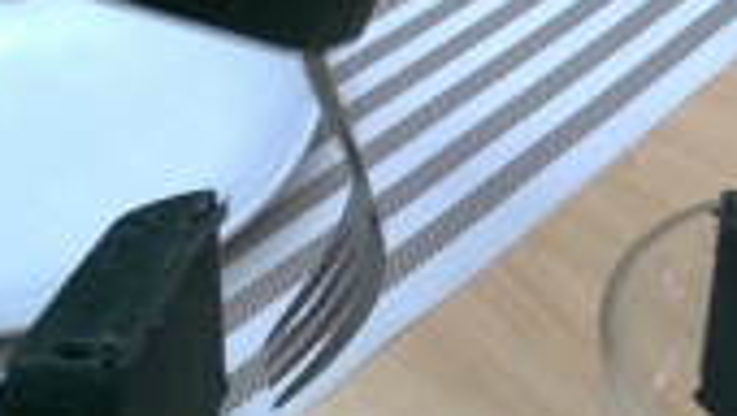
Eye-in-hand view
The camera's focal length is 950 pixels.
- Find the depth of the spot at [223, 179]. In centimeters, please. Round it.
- Maybe 32 cm.
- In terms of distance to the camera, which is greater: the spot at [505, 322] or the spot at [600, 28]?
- The spot at [600, 28] sits farther back.
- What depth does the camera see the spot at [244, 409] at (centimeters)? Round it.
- About 26 cm.
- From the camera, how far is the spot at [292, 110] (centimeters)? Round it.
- I'd say 33 cm.
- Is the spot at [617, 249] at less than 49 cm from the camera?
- Yes.
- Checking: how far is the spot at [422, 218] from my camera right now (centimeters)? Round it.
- Close to 31 cm.
